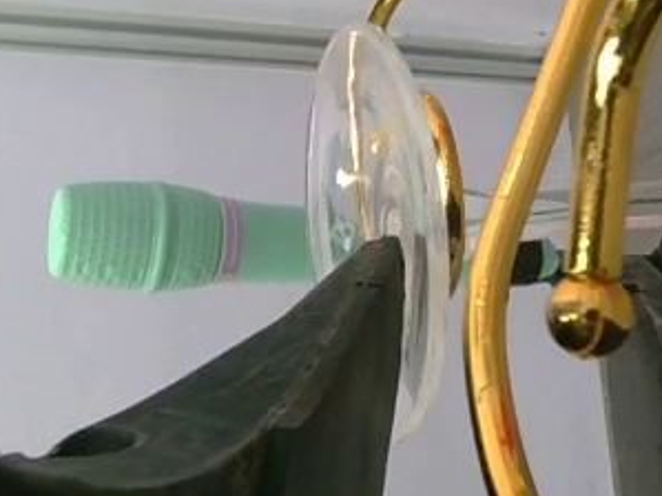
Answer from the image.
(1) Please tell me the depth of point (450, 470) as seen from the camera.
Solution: 821 mm
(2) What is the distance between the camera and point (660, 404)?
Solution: 88 mm
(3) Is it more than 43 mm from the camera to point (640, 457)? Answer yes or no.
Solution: Yes
